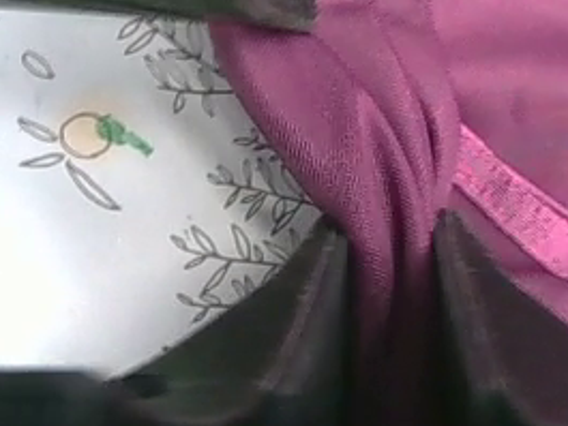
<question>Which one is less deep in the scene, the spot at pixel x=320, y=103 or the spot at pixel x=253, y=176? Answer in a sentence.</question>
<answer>It's the spot at pixel x=320, y=103.</answer>
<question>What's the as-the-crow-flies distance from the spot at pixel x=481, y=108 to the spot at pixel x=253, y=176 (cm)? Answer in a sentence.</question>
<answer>They're about 4.2 cm apart.</answer>
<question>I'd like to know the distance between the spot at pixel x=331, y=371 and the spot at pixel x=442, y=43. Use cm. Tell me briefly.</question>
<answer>Looks like 6.4 cm.</answer>
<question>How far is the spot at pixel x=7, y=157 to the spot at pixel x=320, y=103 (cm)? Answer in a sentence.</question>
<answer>It comes to 5.8 cm.</answer>
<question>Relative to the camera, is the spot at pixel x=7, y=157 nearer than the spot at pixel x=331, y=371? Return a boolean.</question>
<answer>false</answer>
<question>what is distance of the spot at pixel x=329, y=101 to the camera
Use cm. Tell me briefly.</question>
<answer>Depth: 12.9 cm.</answer>
